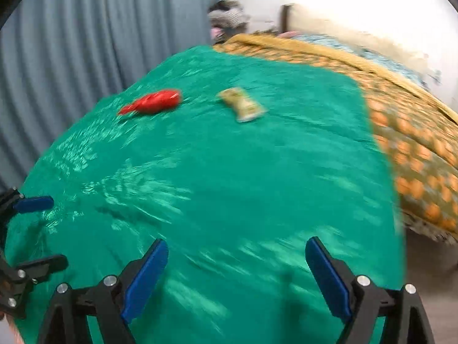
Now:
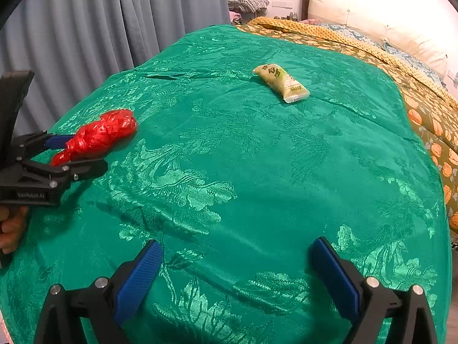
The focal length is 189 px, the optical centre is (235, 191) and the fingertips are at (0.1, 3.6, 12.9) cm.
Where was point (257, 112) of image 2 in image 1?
[219, 131]
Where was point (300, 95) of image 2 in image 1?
[255, 114]
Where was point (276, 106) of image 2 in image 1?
[235, 125]
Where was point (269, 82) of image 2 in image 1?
[230, 105]
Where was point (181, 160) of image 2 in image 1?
[157, 173]
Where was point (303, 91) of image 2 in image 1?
[258, 110]
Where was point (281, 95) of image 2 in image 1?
[238, 115]
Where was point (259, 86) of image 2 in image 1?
[223, 108]
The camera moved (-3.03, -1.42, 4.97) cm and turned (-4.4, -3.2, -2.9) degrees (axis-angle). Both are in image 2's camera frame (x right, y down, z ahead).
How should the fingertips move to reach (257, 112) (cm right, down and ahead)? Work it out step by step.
Match in image 1: (219, 131)
Lens distortion: too large to triangulate
Depth by eye ≈ 19.9 cm
Right of the camera ≈ 2.5 cm
Down from the camera ≈ -8.9 cm
Offset = (right, down, depth) - fingertips = (2.5, -8.9, 19.9) - (0.1, 3.6, 12.9) = (2.4, -12.5, 7.0) cm
Is that point where the fingertips would close? no
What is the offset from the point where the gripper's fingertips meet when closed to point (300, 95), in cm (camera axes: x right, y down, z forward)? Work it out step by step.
Match in image 1: (255, 114)
Lens distortion: too large to triangulate
Depth by eye ≈ 20.8 cm
Right of the camera ≈ 8.4 cm
Down from the camera ≈ -12.3 cm
Offset = (right, down, depth) - fingertips = (8.4, -12.3, 20.8) - (0.1, 3.6, 12.9) = (8.3, -15.9, 7.9) cm
Is that point where the fingertips would close? no
